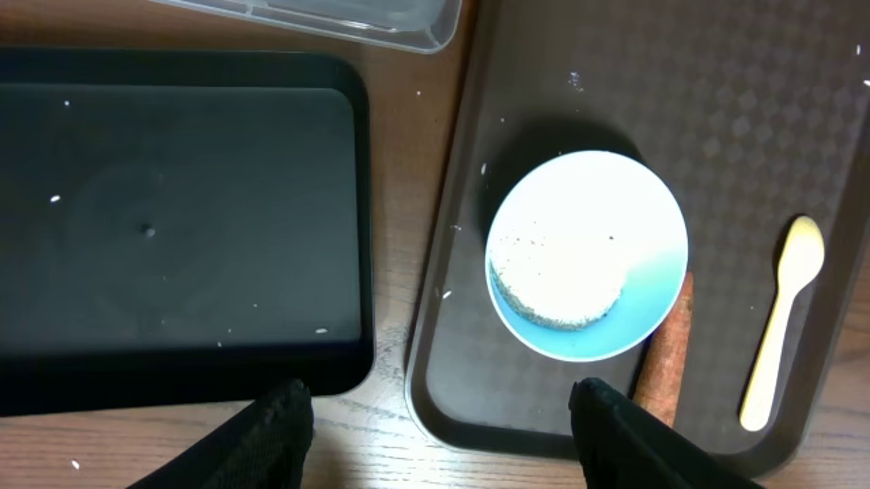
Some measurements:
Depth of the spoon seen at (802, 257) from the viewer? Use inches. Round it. 12 in.
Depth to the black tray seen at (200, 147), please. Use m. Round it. 0.26 m.
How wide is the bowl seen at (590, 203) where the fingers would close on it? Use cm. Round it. 12 cm.
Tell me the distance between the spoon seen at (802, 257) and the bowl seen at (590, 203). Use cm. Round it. 17 cm.
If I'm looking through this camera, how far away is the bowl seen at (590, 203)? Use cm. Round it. 28 cm.
